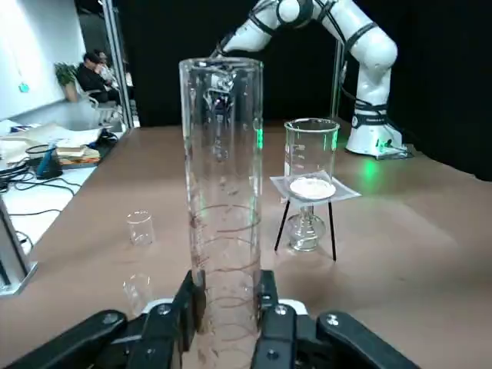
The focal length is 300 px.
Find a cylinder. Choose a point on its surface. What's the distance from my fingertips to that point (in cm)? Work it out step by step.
Where the fingertips would meet: pixel (231, 285), depth ≈ 15.6 cm
Cylinder: pixel (221, 88), depth ≈ 10.3 cm
Ahead = object depth - fingertip depth = 10.3 - 15.6 = -5.3 cm
Right of the fingertips ≈ -0.1 cm
Down from the fingertips ≈ -8.5 cm
Distance = √(ahead² + right² + down²) = √((-5.3)² + (-0.1)² + (-8.5)²) = 10.0 cm
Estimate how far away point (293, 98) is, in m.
1.64
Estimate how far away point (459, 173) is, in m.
0.93
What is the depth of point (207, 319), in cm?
13.0
